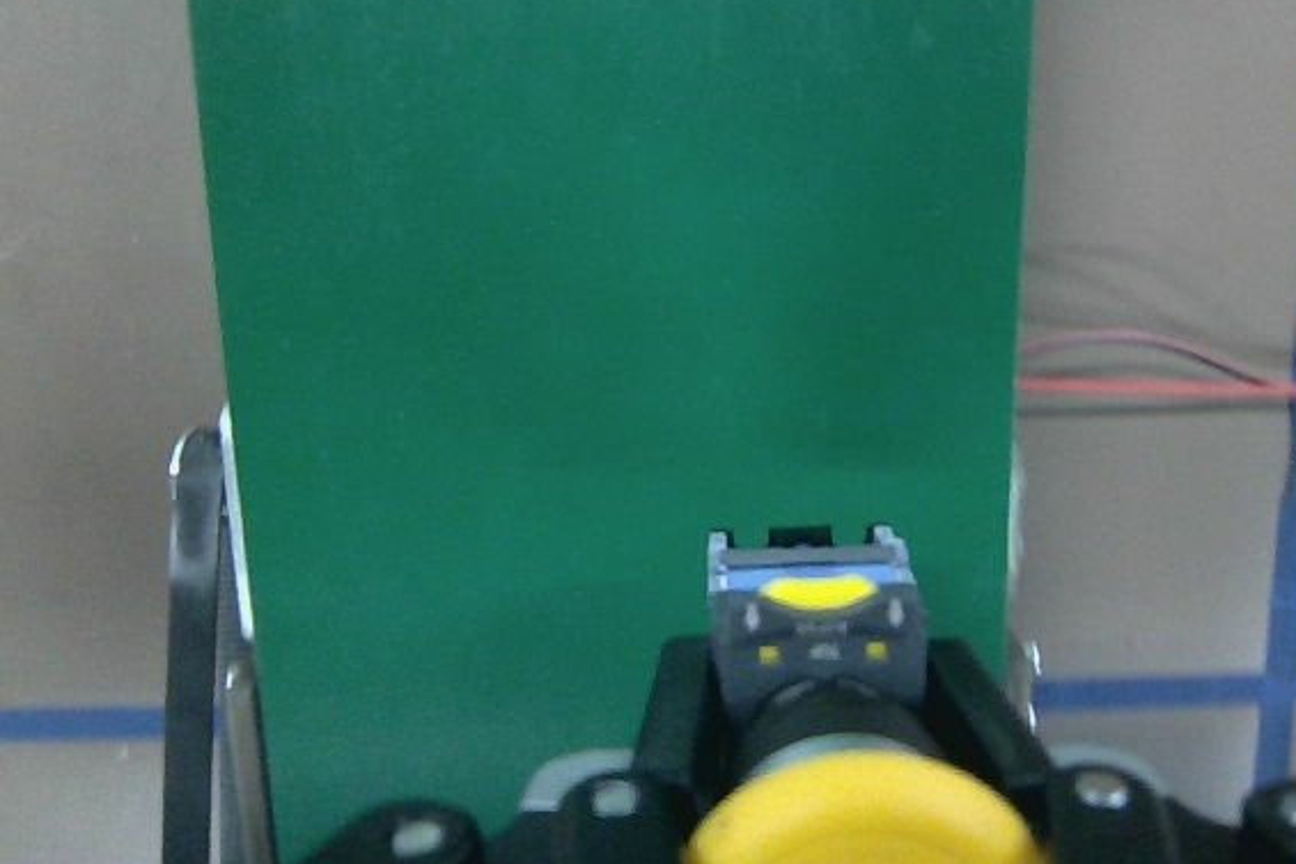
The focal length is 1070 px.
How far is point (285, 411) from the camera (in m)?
0.201
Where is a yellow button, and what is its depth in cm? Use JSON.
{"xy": [803, 592], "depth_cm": 15.3}
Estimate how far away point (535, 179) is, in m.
0.196
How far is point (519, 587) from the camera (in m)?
0.211
